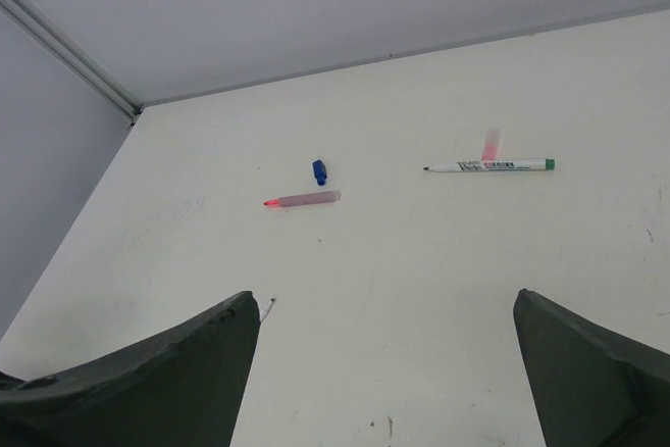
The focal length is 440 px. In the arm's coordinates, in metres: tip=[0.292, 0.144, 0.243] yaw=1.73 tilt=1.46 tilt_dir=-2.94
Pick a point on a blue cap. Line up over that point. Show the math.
Blue cap: at (319, 170)
Spot straight below the gripper: (500, 427)
Offset right in the image ≈ -0.170 m
Offset up in the image ≈ 0.298 m
Image right, in the arm's axes = (cos(yaw), sin(yaw)) = (cos(1.73), sin(1.73)) = (-0.159, 0.987)
Image up, in the arm's axes = (-sin(yaw), cos(yaw)) = (-0.987, -0.159)
Move = offset right × image right + offset up × image up = -0.170 × (-0.159, 0.987) + 0.298 × (-0.987, -0.159) = (-0.267, -0.215) m
Target = tip + move = (0.292, 0.144) + (-0.267, -0.215) = (0.025, -0.071) m
Length of the move = √((-0.267)² + (-0.215)²) = 0.343 m
Lined up already (within 0.02 m)? 0.343 ≥ 0.02, so no
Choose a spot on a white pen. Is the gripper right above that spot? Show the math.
White pen: at (538, 163)
Spot straight below the gripper: (500, 427)
Offset right in the image ≈ 0.071 m
Offset up in the image ≈ 0.233 m
Image right, in the arm's axes = (cos(yaw), sin(yaw)) = (cos(1.73), sin(1.73)) = (-0.159, 0.987)
Image up, in the arm's axes = (-sin(yaw), cos(yaw)) = (-0.987, -0.159)
Move = offset right × image right + offset up × image up = 0.071 × (-0.159, 0.987) + 0.233 × (-0.987, -0.159) = (-0.241, 0.033) m
Target = tip + move = (0.292, 0.144) + (-0.241, 0.033) = (0.051, 0.177) m
Length of the move = √((-0.241)² + 0.033²) = 0.243 m
Lined up (within 0.02 m)? 0.243 ≥ 0.02, so no
